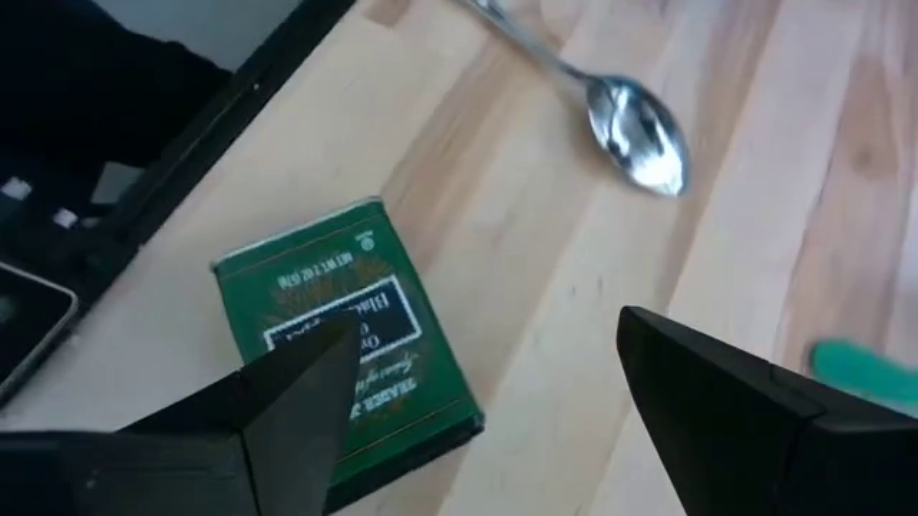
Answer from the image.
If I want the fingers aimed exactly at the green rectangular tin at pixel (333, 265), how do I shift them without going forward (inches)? The offset is 2.0in left and 0.0in up.
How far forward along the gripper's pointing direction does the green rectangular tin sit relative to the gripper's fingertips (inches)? Approx. 1.6in.
